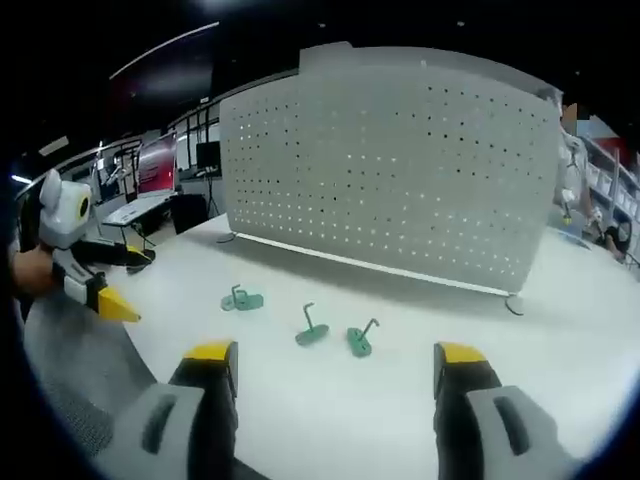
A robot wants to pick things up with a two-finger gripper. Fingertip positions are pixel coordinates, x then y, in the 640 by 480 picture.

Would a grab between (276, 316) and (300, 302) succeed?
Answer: No

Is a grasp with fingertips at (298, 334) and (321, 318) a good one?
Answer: Yes

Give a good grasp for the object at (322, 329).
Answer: [[299, 330], [317, 318]]

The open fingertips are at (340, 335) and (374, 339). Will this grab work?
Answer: Yes

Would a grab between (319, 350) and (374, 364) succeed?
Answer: No

